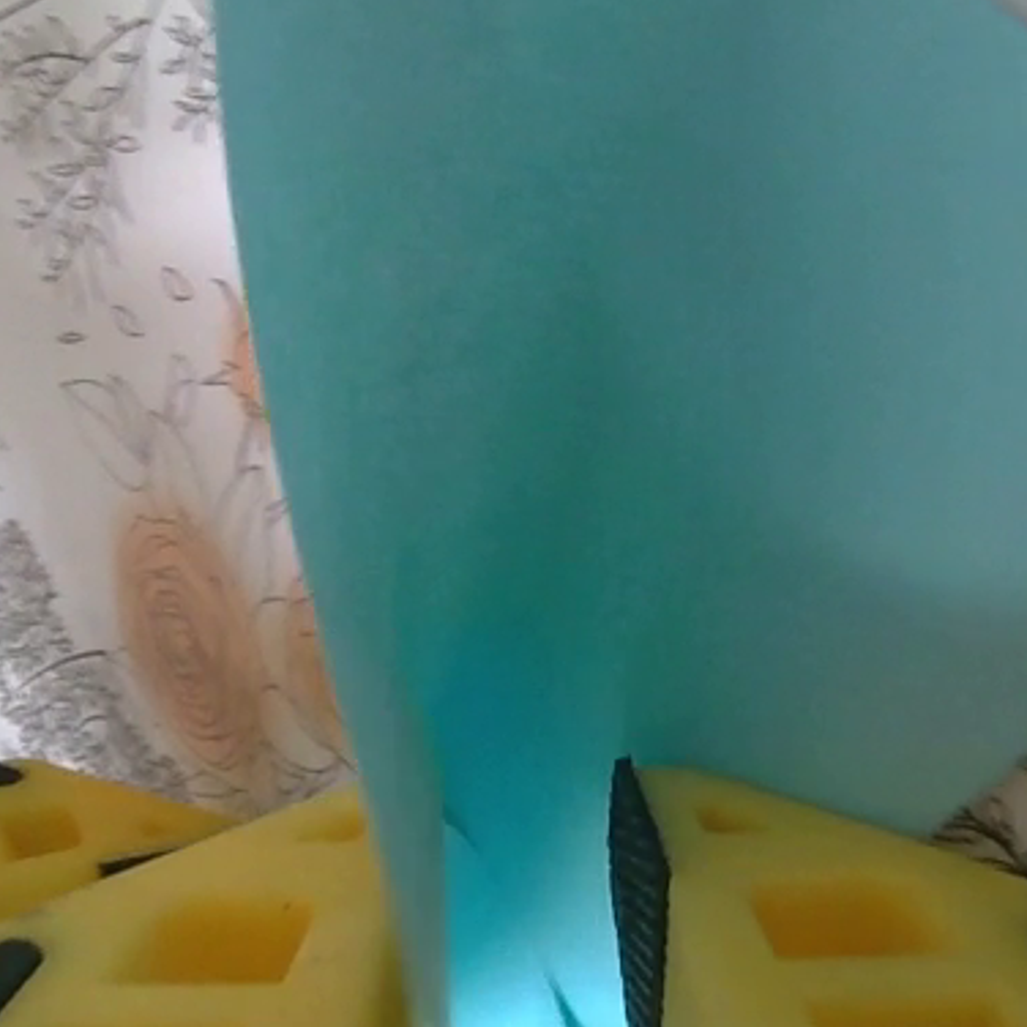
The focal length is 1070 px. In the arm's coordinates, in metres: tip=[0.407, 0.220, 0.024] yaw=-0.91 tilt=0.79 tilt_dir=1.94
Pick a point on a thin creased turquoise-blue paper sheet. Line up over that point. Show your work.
Thin creased turquoise-blue paper sheet: pixel (788, 383)
Going straight down, the gripper lands at: (589, 778)
Error right in the picture ≈ 0.018 m
Error up in the picture ≈ 0.040 m
Picture right, in the arm's axes = (cos(yaw), sin(yaw)) = (cos(-0.91), sin(-0.91)) = (0.614, -0.790)
Picture up, in the arm's axes = (-sin(yaw), cos(yaw)) = (0.790, 0.614)
Move = error right × picture right + error up × picture up = 0.018 × (0.614, -0.790) + 0.040 × (0.790, 0.614) = (0.043, 0.010) m
Target = tip + move = (0.407, 0.220) + (0.043, 0.010) = (0.450, 0.230) m
Length of the move = √(0.043² + 0.010²) = 0.044 m
Lined up before the move (within 0.02 m)? 0.044 ≥ 0.02, so no
